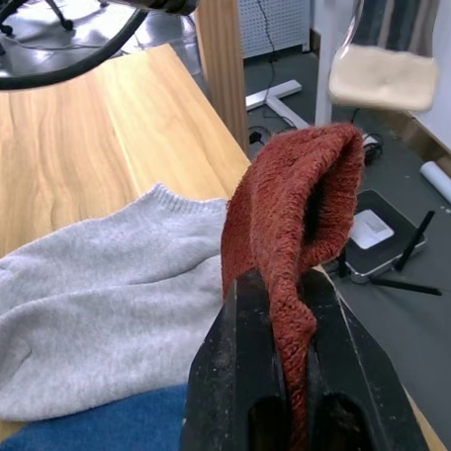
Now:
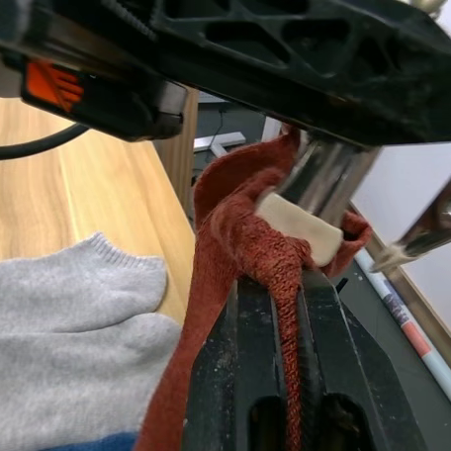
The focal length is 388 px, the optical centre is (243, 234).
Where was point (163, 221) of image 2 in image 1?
[223, 163]
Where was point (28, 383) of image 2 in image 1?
[112, 334]
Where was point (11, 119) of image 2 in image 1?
[62, 96]
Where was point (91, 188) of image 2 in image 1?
[146, 144]
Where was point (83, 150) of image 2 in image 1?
[133, 109]
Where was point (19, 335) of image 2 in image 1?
[97, 290]
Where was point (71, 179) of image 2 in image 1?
[126, 139]
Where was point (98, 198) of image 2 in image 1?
[154, 152]
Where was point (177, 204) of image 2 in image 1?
[235, 144]
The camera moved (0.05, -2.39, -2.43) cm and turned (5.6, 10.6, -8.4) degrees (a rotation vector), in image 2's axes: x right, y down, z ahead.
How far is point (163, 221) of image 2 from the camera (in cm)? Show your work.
In image 1: (223, 163)
Lens distortion: small
Corrected for the turn = (223, 163) rotated by (-5.6, -10.6, 8.4) degrees = (159, 193)
Shift in y = 193 - 221 = -28 px
Pixels from centre = 193 - 234 = -41 px
Depth = (focal length · move down - pixels from centre · move ahead) / shift = (388 · (-2.39) - (-41) · (-2.43)) / (-28) = (-927.32 - 99.63) / (-28) = -1026.95 / (-28) = 36.7 cm
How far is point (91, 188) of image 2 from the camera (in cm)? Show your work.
In image 1: (146, 144)
Lens distortion: small
Corrected for the turn = (146, 144) rotated by (-5.6, -10.6, 8.4) degrees = (81, 160)
Shift in y = 160 - 188 = -28 px
Pixels from centre = 160 - 234 = -74 px
Depth = (focal length · move down - pixels from centre · move ahead) / shift = (388 · (-2.39) - (-74) · (-2.43)) / (-28) = (-927.32 - 179.82) / (-28) = -1107.14 / (-28) = 39.5 cm
